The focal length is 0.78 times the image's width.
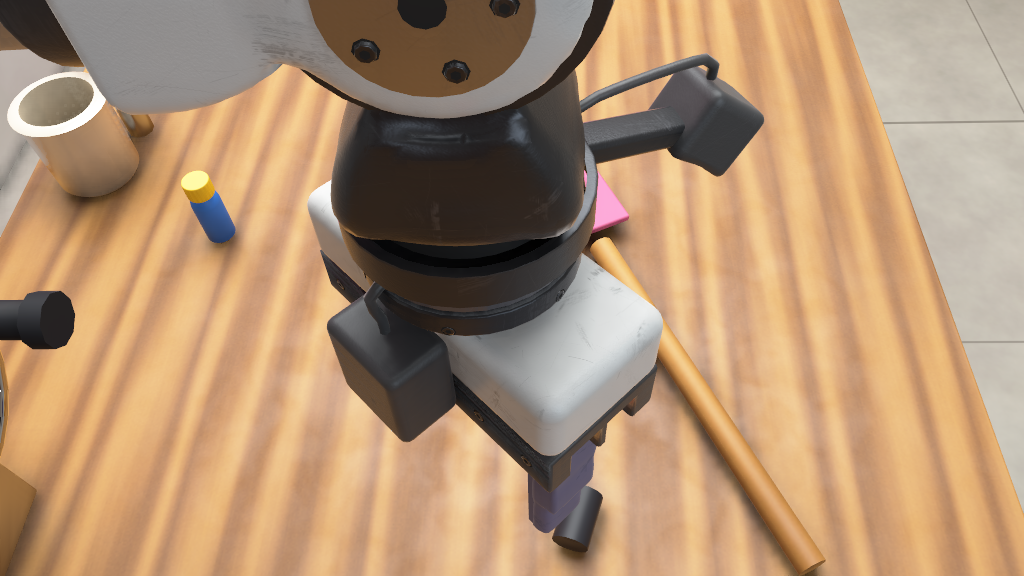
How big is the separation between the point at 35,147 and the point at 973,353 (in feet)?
5.061

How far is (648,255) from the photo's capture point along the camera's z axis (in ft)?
1.974

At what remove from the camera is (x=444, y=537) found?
48.3cm

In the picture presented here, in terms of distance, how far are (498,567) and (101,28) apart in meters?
0.396

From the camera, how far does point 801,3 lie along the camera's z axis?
77.3 centimetres

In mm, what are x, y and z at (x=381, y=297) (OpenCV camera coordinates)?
(-36, 3, 218)

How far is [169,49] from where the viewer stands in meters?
0.146

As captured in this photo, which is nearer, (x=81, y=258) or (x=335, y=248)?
(x=335, y=248)

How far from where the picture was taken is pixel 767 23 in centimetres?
75.7

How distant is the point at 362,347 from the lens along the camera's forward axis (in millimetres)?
223

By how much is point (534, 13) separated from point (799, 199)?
54.4 centimetres

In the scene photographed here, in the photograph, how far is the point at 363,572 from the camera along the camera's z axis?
1.551ft

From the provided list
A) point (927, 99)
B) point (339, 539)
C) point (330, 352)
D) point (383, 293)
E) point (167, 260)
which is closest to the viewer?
point (383, 293)

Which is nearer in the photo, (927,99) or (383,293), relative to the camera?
(383,293)

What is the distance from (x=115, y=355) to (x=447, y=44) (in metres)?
0.516

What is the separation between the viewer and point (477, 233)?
0.595ft

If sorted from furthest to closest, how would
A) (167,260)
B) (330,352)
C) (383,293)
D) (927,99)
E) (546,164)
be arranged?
(927,99) → (167,260) → (330,352) → (383,293) → (546,164)

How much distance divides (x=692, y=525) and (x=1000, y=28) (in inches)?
82.97

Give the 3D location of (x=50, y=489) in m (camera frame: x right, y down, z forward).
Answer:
(-0.294, 0.129, 0.510)

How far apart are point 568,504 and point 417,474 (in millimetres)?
219

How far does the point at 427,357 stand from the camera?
221mm

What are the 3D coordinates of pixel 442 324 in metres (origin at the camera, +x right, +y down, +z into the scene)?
(-0.018, 0.010, 0.210)

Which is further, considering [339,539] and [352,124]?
[339,539]
